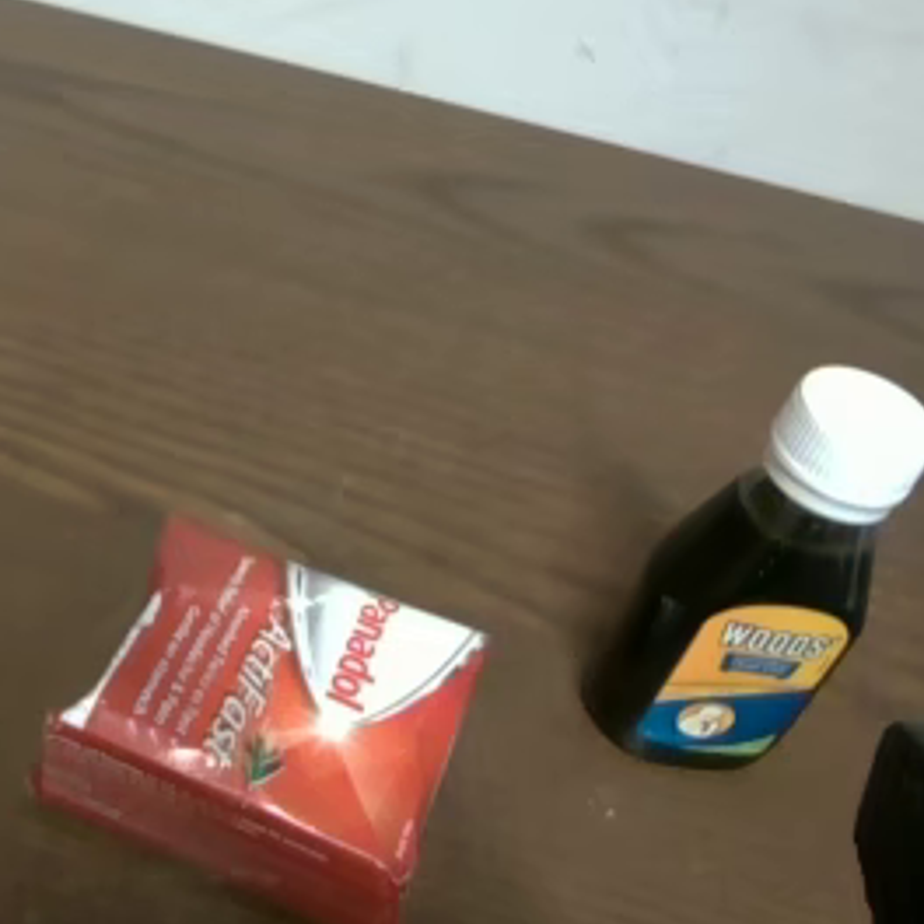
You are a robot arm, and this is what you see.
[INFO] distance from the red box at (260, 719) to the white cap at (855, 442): 138 mm
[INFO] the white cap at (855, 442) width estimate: 30 mm
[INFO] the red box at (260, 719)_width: 76 mm
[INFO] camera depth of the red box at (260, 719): 247 mm
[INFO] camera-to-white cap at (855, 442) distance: 233 mm
